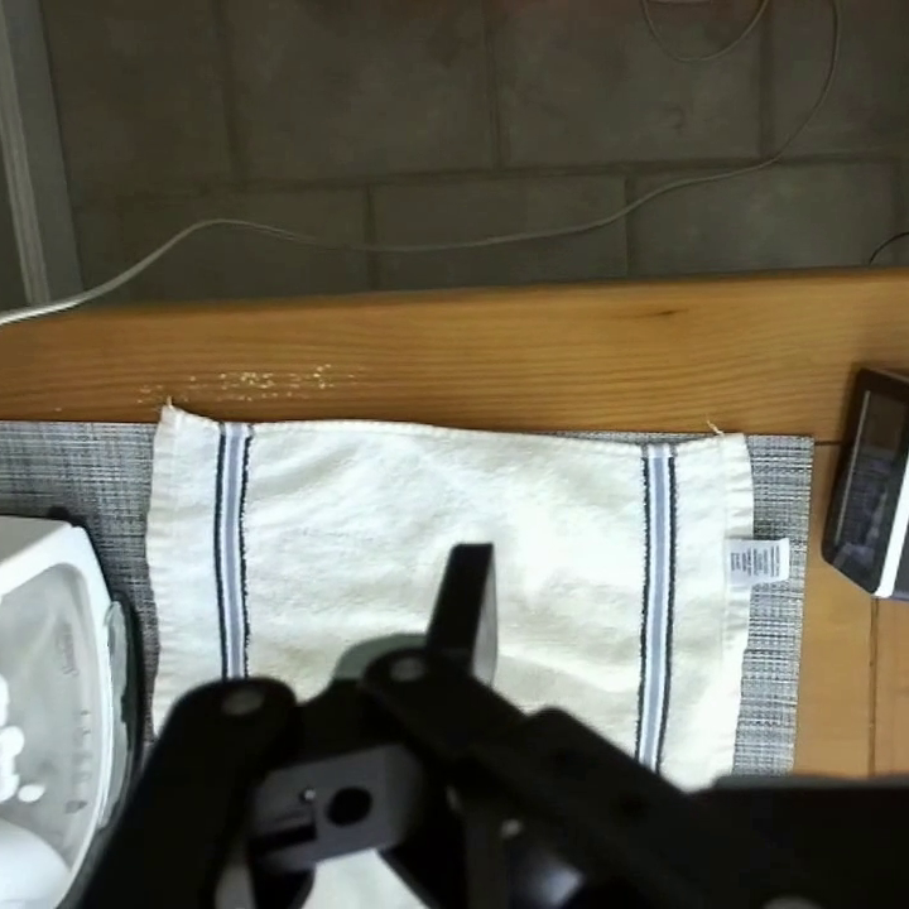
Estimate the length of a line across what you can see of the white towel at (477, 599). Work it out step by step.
Physical size ≈ 32.4 cm
Opposite edges: (152, 584), (746, 612)
Size in pixels = √((746 − 152)² + (612 − 584)²) = 595 px
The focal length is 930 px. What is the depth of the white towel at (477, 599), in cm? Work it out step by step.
Distance = focal length × physical size ÷ size in pixels = 930 × 32.4 ÷ 595 = 50.6 cm
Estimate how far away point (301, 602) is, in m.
0.504
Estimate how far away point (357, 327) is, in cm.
47.7
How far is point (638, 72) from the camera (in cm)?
103.7
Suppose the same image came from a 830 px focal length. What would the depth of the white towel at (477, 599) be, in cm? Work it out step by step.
Distance = focal length × physical size ÷ size in pixels = 830 × 32.4 ÷ 595 = 45.2 cm
